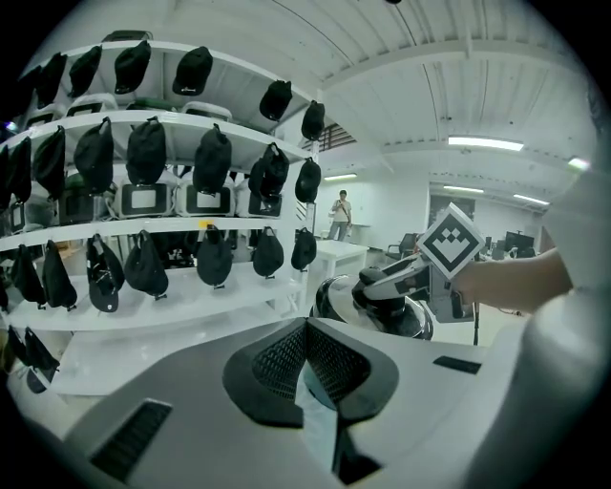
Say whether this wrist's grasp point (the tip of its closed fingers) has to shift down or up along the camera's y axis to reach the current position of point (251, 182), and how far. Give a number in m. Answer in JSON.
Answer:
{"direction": "up", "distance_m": 0.338}

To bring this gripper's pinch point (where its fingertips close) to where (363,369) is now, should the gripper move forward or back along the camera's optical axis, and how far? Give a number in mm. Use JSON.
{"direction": "back", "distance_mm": 57}

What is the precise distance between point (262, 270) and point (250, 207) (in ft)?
1.261

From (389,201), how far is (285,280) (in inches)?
152.13

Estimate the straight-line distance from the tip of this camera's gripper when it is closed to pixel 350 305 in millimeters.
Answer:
165

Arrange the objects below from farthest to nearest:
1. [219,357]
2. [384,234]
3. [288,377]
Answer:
[384,234] → [288,377] → [219,357]

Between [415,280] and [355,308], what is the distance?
0.369ft

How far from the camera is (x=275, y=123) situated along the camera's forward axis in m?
1.019

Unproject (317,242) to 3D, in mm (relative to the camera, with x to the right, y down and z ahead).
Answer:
(175, -60, 1839)

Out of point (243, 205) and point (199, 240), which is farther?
point (199, 240)

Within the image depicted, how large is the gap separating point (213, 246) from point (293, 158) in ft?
2.214

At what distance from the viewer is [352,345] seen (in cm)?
6.5

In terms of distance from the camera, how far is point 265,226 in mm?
690

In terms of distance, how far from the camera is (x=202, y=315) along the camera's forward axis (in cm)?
57.3

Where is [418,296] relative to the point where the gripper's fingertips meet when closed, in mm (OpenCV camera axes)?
(171, 24, 74)

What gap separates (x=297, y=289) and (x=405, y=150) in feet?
11.165

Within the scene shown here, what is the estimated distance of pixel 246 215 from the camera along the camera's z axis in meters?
0.825

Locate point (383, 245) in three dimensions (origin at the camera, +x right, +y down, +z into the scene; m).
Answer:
(2.232, -0.024, 3.757)

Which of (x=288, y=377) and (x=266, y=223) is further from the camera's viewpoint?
(x=266, y=223)

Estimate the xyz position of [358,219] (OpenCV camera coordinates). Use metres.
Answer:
(1.669, -0.844, 4.209)

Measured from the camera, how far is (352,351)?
0.201ft

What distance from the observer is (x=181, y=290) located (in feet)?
2.093

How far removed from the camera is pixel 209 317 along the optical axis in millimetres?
1056

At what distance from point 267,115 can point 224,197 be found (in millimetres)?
497

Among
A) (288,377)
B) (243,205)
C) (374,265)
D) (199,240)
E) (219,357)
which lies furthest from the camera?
(374,265)

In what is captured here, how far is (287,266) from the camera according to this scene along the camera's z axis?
109.7 centimetres

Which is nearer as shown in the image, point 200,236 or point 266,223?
point 266,223
